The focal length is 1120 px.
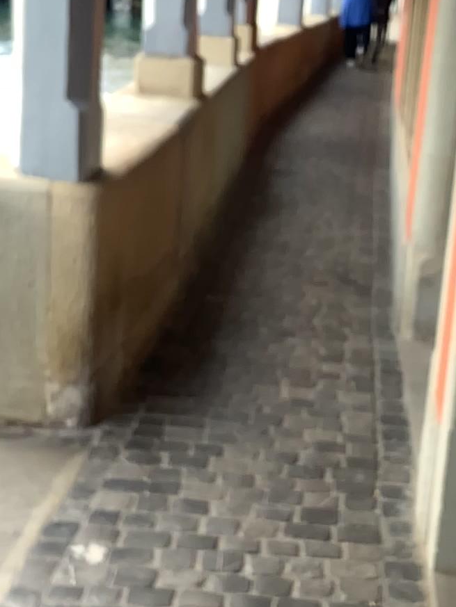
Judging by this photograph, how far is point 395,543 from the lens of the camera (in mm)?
2788

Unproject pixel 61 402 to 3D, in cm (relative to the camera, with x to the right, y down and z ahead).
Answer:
(-50, 30, 341)

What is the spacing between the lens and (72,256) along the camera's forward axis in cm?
326

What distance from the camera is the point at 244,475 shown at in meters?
3.14

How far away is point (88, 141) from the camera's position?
3259 millimetres

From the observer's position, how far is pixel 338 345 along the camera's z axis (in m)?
4.17

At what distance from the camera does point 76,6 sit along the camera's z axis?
10.2ft

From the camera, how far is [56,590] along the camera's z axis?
8.35 feet

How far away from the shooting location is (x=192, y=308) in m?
4.63

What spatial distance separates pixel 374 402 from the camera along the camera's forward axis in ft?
12.0

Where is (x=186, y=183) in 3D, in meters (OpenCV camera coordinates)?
(-0.17, -0.50, 4.75)
